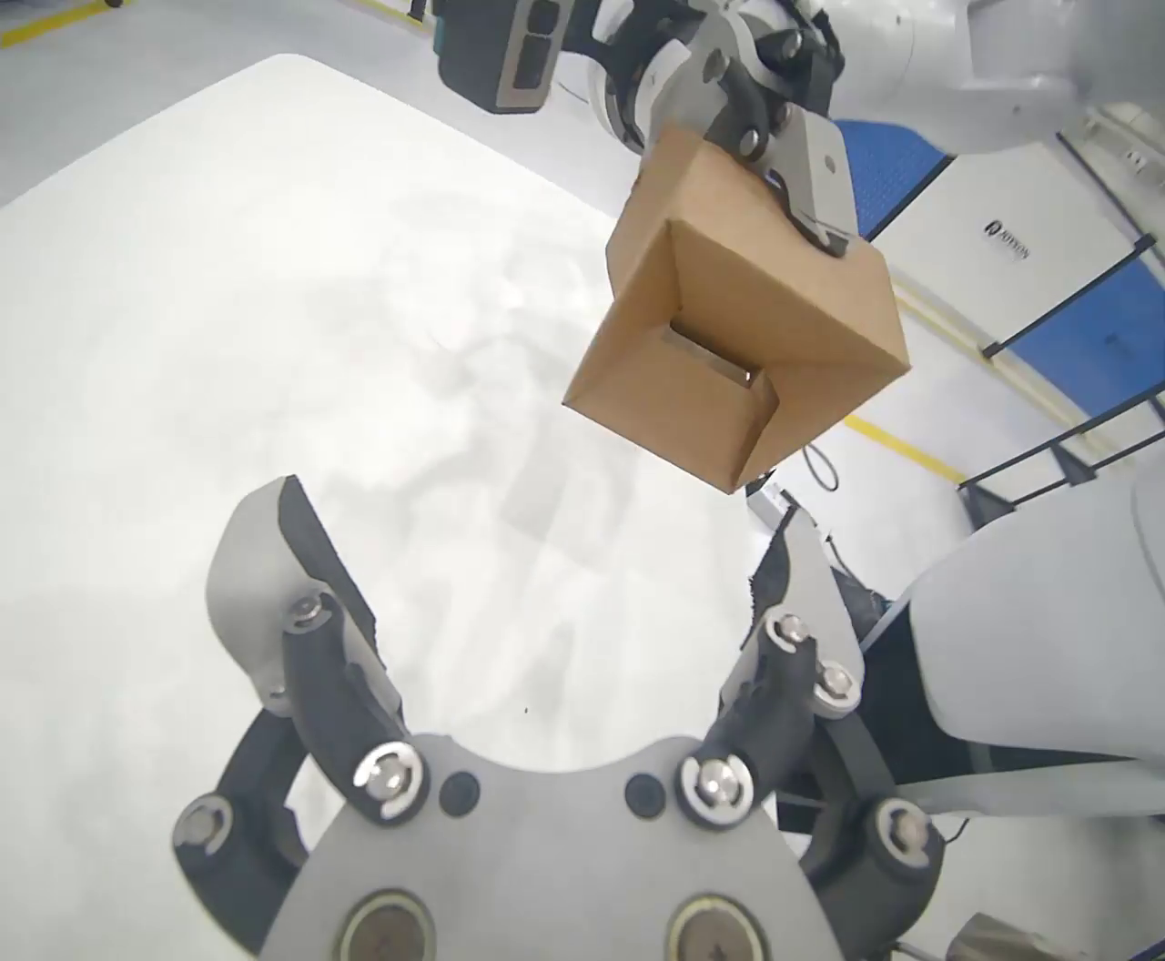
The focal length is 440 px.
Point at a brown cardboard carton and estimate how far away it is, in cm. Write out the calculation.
Pixel: (738, 341)
Endpoints: (669, 461), (796, 230)
Size in the image = √((796 - 669)² + (461 - 230)²) = 264 px
Actual size ≈ 8.7 cm
Distance from the camera = focal length × actual size / size in the image = 440 × 8.7 / 264 = 14.5 cm
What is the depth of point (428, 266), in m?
0.372
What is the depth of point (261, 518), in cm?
9.1
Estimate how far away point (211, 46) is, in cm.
139.8
